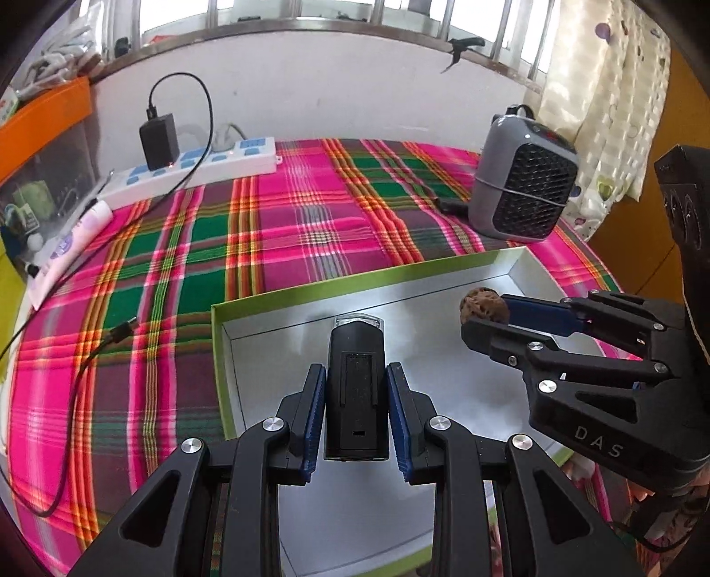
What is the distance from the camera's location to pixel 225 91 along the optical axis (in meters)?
0.315

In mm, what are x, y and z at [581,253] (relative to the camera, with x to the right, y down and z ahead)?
(331, -70, 291)

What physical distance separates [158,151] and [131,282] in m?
0.184

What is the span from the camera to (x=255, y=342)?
15.8 centimetres

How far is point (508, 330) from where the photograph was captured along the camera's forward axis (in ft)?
0.384

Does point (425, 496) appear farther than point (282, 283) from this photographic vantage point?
No

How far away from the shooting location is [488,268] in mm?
203

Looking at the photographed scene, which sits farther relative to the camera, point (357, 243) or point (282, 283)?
point (357, 243)

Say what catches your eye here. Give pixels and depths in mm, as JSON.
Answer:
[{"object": "walnut", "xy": [483, 306], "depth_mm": 138}, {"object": "tray", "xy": [284, 296], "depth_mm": 147}, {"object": "plaid cloth", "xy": [310, 208], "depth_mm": 252}]

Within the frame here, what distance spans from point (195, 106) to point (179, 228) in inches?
11.44

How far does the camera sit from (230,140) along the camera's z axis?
0.934 feet

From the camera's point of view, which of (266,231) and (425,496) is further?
(266,231)

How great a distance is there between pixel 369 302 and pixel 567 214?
2.495 feet

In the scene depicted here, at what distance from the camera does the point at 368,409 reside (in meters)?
0.102

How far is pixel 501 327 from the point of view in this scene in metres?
0.121

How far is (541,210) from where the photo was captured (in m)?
0.218

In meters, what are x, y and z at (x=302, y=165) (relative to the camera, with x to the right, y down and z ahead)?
(-0.066, -0.175, 0.316)

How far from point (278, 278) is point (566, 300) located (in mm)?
191
